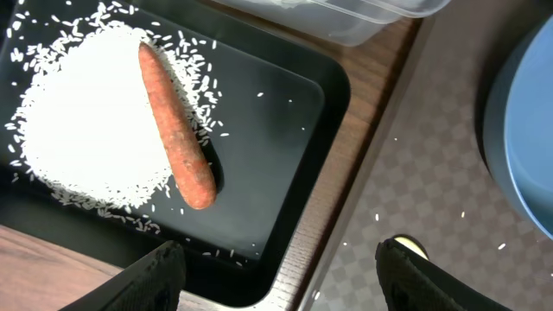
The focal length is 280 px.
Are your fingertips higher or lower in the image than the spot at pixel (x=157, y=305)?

Higher.

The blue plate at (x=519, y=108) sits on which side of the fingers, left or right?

Right.

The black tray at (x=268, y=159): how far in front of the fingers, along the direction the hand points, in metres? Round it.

0.13 metres.

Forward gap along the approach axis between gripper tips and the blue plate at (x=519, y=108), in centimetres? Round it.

15 centimetres.

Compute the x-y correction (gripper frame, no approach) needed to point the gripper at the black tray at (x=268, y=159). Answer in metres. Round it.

Left by 0.01 metres; down by 0.03 metres.

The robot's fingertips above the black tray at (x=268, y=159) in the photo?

No.

